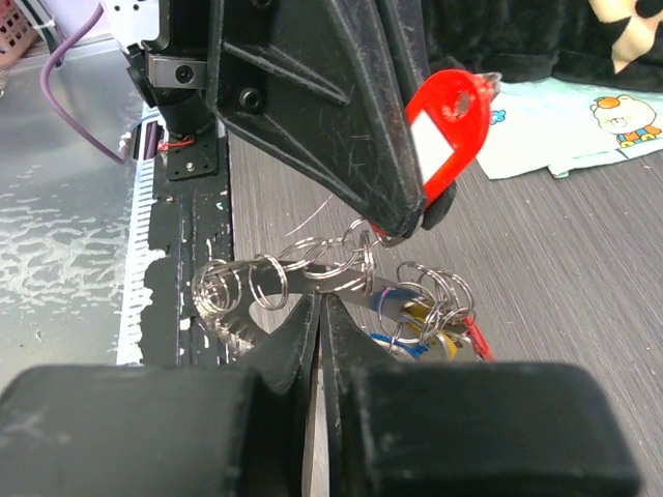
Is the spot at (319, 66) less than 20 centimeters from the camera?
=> yep
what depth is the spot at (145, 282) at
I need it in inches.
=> 18.4 inches
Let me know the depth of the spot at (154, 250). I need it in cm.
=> 48.8 centimeters
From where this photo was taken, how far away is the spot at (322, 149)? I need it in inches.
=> 4.7 inches
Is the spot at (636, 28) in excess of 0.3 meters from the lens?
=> yep
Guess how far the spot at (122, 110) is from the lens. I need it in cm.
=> 63.2 centimeters
